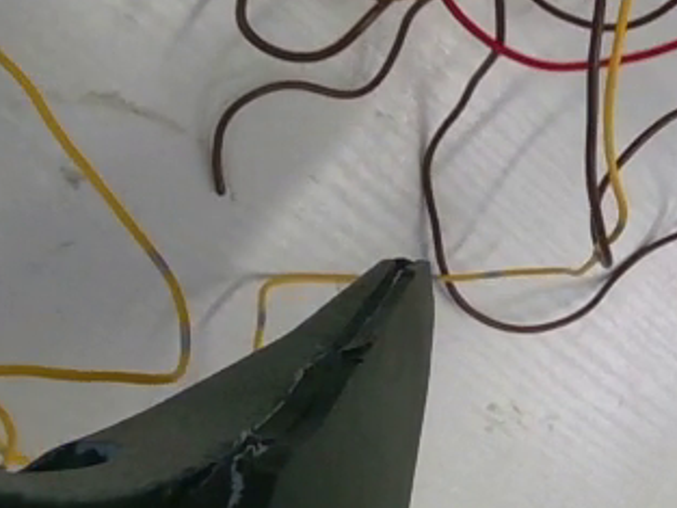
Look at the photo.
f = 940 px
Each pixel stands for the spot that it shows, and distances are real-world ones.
est. distance the spot at pixel (65, 418) to the spot at pixel (236, 9) = 9 centimeters
depth offset the spot at pixel (543, 284) relative to the spot at pixel (104, 184) = 4 centimeters
sensor-to-spot at pixel (236, 9) distance = 20 centimeters
the spot at pixel (65, 418) depth value = 21 centimeters
depth at the spot at pixel (582, 104) = 23 centimeters
range to the spot at pixel (267, 18) = 20 centimeters
